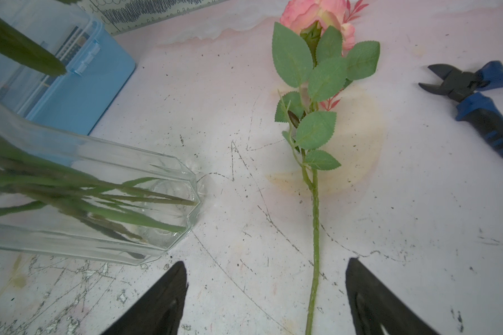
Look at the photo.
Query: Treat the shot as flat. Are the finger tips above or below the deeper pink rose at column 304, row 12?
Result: below
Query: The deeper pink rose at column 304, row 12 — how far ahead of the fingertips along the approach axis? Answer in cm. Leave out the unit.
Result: 15.4
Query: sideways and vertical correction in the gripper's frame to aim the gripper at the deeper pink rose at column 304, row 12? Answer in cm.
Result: 3.6 right / 12.8 up
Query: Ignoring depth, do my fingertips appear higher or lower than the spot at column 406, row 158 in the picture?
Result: lower
